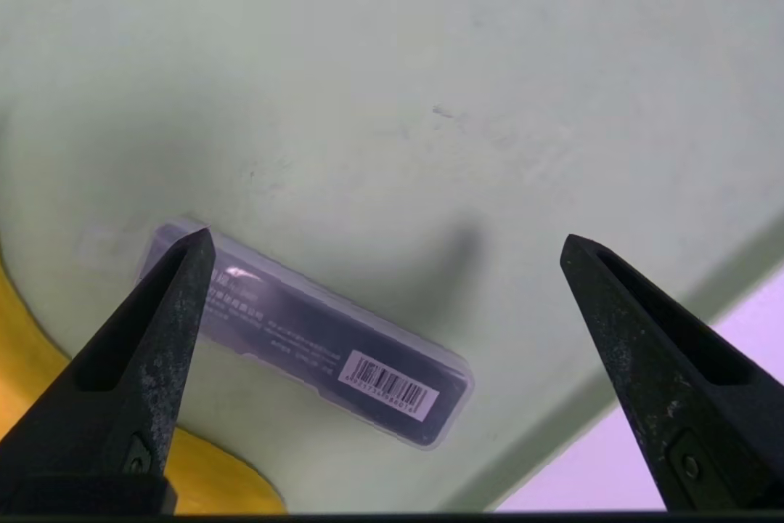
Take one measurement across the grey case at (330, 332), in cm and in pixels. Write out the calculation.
Actual size ≈ 3.3 cm
Endpoints: (305, 382), (347, 300)
Apparent size = √((347 - 305)² + (382 - 300)²) = 92 px
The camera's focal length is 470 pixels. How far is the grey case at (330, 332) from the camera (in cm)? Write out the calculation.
Depth = focal length × actual size / apparent size = 470 × 3.3 / 92 = 16.9 cm
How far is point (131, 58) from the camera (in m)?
0.165
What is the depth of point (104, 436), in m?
0.066
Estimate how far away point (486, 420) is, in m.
0.180
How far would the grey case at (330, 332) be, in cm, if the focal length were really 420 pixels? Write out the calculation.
Depth = focal length × actual size / apparent size = 420 × 3.3 / 92 = 15.1 cm
